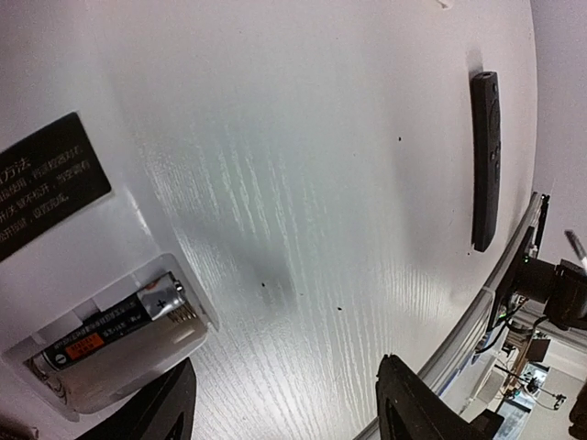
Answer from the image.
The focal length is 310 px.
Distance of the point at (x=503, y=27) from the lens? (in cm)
It's 21.5 cm away.
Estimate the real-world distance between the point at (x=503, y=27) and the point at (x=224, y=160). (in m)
The distance is about 0.313 m.
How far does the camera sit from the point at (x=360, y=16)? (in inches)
Looks like 4.1 in.
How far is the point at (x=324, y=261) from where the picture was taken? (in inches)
The depth is 4.9 in.
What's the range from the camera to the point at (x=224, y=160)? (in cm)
Maybe 8.7 cm.
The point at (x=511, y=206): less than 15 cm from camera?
no
